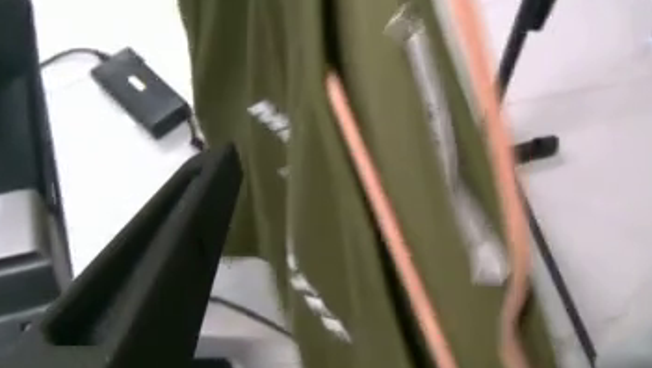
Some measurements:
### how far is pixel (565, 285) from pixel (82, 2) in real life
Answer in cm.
About 124.0cm.

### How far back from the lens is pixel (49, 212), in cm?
I'd estimate 46.9cm.

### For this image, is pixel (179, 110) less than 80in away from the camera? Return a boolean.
true

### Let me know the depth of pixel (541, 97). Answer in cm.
The depth is 134.4cm.

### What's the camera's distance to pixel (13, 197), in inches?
Estimated at 18.0in.

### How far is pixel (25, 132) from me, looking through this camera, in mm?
492mm.

